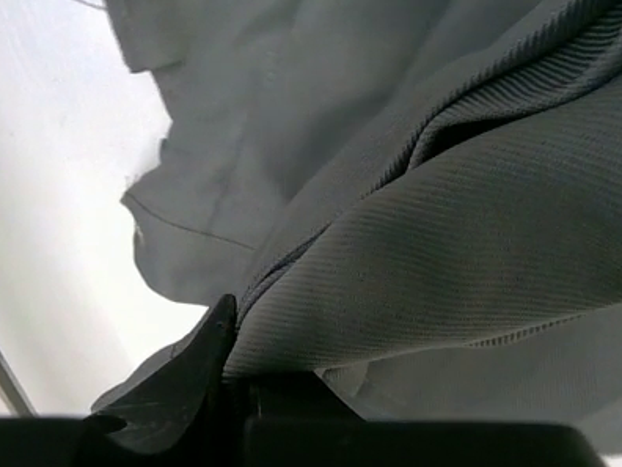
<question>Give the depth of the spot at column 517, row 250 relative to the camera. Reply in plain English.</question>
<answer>Approximately 11.8 centimetres.</answer>
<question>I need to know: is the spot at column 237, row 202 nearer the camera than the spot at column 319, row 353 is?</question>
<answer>no</answer>
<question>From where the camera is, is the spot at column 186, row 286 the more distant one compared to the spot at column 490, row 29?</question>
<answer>yes</answer>
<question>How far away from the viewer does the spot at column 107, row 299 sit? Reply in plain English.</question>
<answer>Around 31.5 centimetres.</answer>
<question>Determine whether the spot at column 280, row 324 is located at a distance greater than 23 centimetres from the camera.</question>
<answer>no</answer>
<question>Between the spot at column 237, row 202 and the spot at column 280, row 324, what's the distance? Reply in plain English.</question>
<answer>~14.5 centimetres</answer>
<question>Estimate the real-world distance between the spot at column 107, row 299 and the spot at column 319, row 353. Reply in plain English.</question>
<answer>23.3 centimetres</answer>
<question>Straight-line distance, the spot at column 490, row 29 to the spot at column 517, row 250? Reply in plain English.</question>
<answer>Around 10.6 centimetres.</answer>
